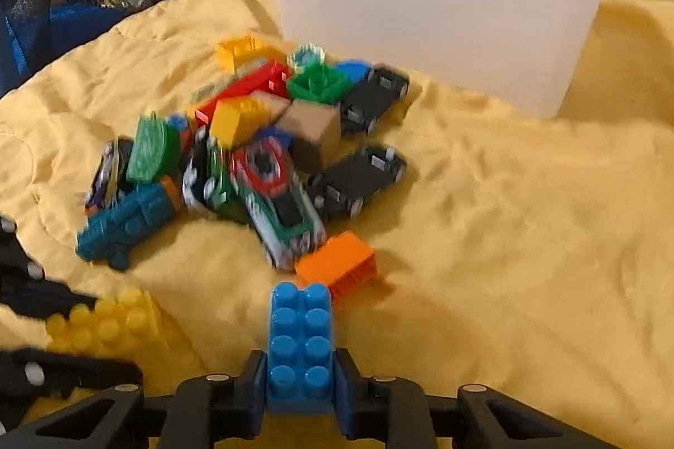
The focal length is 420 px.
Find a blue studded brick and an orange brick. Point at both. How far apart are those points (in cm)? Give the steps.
Blue studded brick: pixel (301, 335), depth ~ 13.4 cm
Orange brick: pixel (340, 265), depth ~ 17.6 cm
Offset in the image plane ~ 2.8 cm
Depth offset = 17.6 - 13.4 = 4.2 cm
Straight-line distance = sqrt(offset in the image plane**2 + depth offset**2) = sqrt(2.8**2 + 4.2**2) = 5.0 cm
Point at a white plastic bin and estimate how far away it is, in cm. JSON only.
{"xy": [427, 0], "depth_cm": 22.3}
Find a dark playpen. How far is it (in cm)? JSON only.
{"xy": [25, 0], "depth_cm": 38.6}
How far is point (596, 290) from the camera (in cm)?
16.8
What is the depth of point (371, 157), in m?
0.220
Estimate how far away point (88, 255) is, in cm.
19.3
